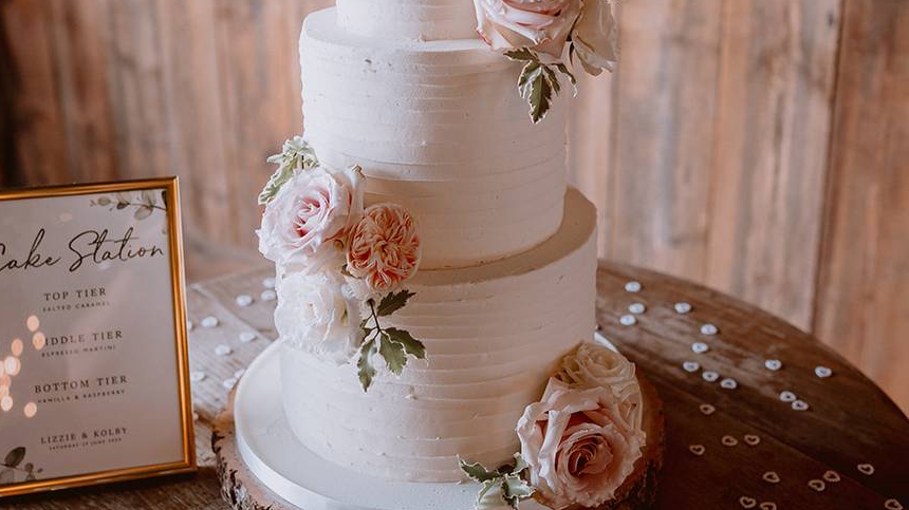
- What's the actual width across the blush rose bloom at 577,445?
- 0.10 m.
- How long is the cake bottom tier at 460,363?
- 0.26 m.
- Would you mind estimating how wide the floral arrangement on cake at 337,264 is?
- 0.11 m.
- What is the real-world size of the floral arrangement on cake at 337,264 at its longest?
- 0.18 m.
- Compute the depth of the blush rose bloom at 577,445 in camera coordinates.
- 1.30 m.
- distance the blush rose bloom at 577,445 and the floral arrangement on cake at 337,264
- 0.23 m.
